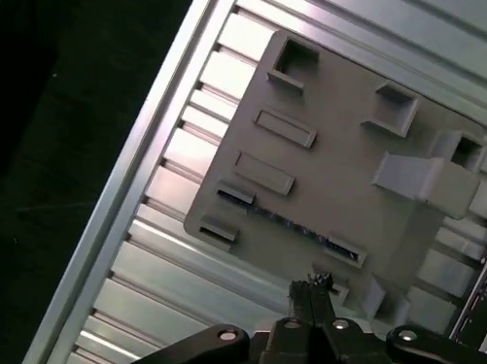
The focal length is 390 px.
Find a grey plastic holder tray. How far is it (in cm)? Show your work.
Position in the image: (289, 199)
Endpoints: (229, 127), (437, 228)
Size in the image = sqrt((437 - 229)**2 + (228 - 127)**2) = 231 px
Real size ~ 21.5 cm
Depth = focal length * real size / size in the image = 390 * 21.5 / 231 = 36.3 cm
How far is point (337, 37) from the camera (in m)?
0.360
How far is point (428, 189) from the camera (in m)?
0.218
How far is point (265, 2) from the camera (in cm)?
36.2
